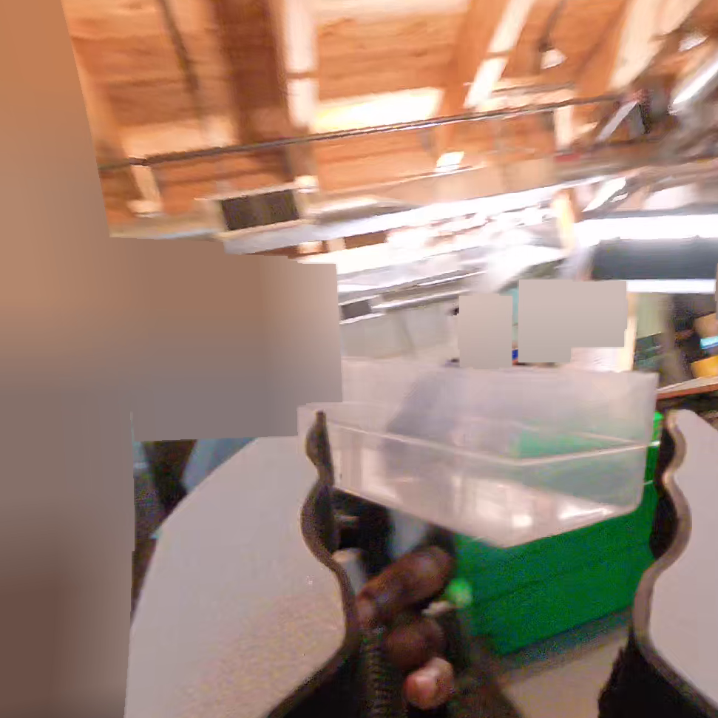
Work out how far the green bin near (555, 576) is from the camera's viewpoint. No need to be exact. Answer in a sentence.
The z-distance from the camera to the green bin near (555, 576) is 44 cm.
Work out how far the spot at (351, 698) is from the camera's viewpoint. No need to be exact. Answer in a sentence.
The z-distance from the camera to the spot at (351, 698) is 7 cm.
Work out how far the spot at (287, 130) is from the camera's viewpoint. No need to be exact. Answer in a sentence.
The z-distance from the camera to the spot at (287, 130) is 524 cm.
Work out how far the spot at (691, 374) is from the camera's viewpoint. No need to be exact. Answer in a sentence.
The z-distance from the camera to the spot at (691, 374) is 335 cm.
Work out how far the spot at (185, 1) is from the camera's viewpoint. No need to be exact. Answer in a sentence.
The z-distance from the camera to the spot at (185, 1) is 382 cm.
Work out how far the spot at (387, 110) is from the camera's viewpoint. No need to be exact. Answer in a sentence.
The z-distance from the camera to the spot at (387, 110) is 531 cm.
